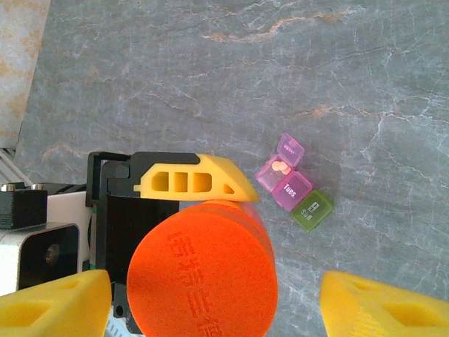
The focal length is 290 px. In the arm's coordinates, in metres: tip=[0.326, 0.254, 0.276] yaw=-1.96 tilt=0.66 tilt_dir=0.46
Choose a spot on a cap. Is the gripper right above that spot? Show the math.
Cap: at (202, 277)
Going straight down, the gripper lands at: (216, 284)
Error right in the image ≈ -0.003 m
Error up in the image ≈ 0.003 m
Image right, in the arm's axes = (cos(yaw), sin(yaw)) = (cos(-1.96), sin(-1.96)) = (-0.379, -0.925)
Image up, in the arm's axes = (-sin(yaw), cos(yaw)) = (0.925, -0.379)
Move = error right × image right + error up × image up = -0.003 × (-0.379, -0.925) + 0.003 × (0.925, -0.379) = (0.004, 0.002) m
Target = tip + move = (0.326, 0.254) + (0.004, 0.002) = (0.330, 0.256) m
Distance to move = √(0.004² + 0.002²) = 0.004 m
Lined up (within 0.02 m)? 0.004 < 0.02, so yes
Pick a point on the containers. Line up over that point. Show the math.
Containers: at (293, 185)
Going straight down, the gripper lands at: (216, 284)
Error right in the image ≈ -0.038 m, ignoring height (the point only appears right of the landing spot because of the viewpoint)
Error up in the image ≈ 0.015 m
Image right, in the arm's axes = (cos(yaw), sin(yaw)) = (cos(-1.96), sin(-1.96)) = (-0.379, -0.925)
Image up, in the arm's axes = (-sin(yaw), cos(yaw)) = (0.925, -0.379)
Move = error right × image right + error up × image up = -0.038 × (-0.379, -0.925) + 0.015 × (0.925, -0.379) = (0.028, 0.029) m
Target = tip + move = (0.326, 0.254) + (0.028, 0.029) = (0.354, 0.283) m
Distance to move = √(0.028² + 0.029²) = 0.040 m
Already lined up (within 0.02 m)? 0.040 ≥ 0.02, so no
